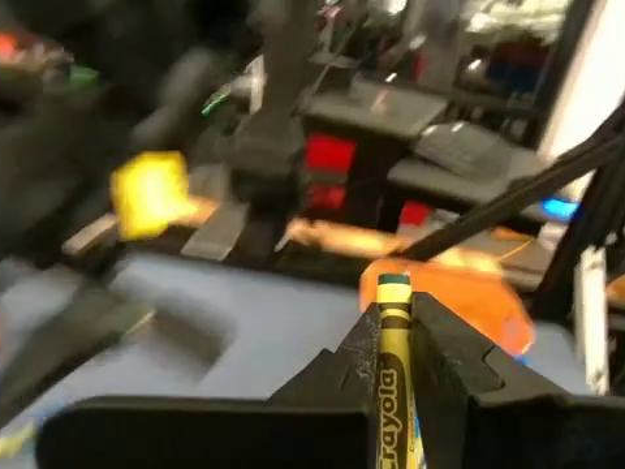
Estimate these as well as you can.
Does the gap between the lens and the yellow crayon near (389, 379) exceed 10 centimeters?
No
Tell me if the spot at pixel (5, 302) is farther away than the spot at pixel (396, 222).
No
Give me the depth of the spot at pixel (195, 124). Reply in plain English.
Measured from the camera, the spot at pixel (195, 124) is 21.8 centimeters away.
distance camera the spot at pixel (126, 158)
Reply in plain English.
The distance between the lens and the spot at pixel (126, 158) is 19.1 centimeters.
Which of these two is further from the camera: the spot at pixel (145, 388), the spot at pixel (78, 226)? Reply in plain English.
When the spot at pixel (145, 388) and the spot at pixel (78, 226) are compared by camera distance, the farther is the spot at pixel (145, 388).
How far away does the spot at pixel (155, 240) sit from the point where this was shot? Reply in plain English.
Measured from the camera, the spot at pixel (155, 240) is 50.7 centimeters away.
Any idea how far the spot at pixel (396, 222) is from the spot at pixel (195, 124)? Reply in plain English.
Going straight from the spot at pixel (396, 222) to the spot at pixel (195, 124) covers 65.9 centimeters.
